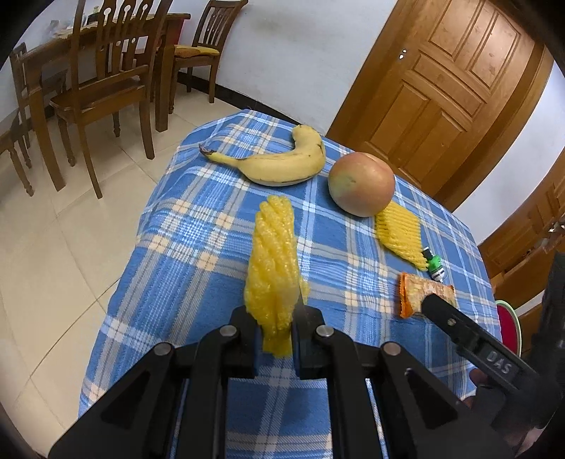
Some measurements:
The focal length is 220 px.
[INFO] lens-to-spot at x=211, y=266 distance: 5.6 inches.
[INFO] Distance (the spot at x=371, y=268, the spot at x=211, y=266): 5.5 inches.
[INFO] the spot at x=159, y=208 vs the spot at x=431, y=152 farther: The spot at x=431, y=152.
